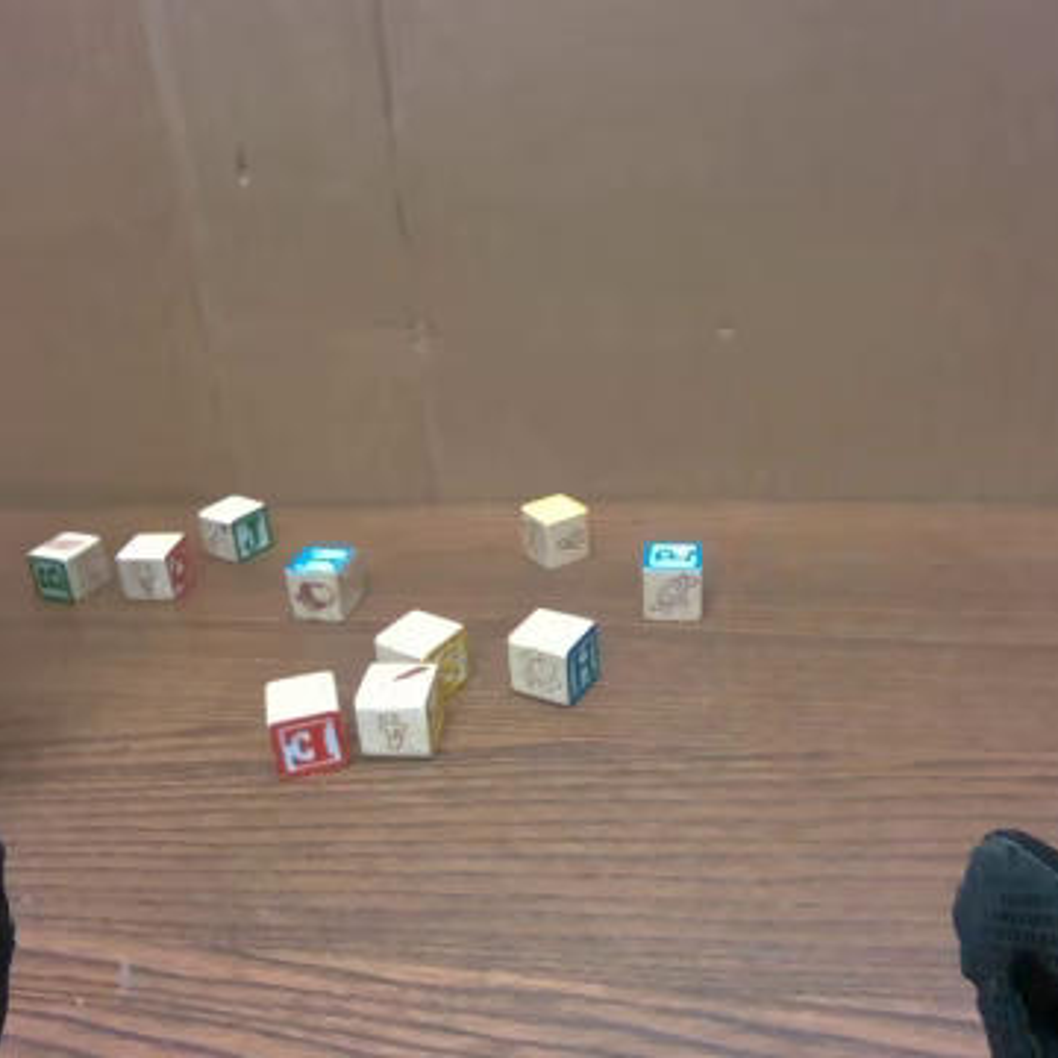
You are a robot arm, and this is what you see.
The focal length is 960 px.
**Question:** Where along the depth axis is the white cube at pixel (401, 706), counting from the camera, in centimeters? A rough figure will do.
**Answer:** 40 cm

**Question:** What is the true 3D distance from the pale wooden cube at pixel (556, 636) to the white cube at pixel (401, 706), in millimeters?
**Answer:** 80 mm

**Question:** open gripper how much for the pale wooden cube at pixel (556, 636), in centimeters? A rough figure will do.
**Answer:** 4 cm

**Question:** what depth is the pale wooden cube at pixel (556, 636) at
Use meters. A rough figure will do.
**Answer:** 0.43 m

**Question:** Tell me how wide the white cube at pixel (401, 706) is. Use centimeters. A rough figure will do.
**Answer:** 4 cm

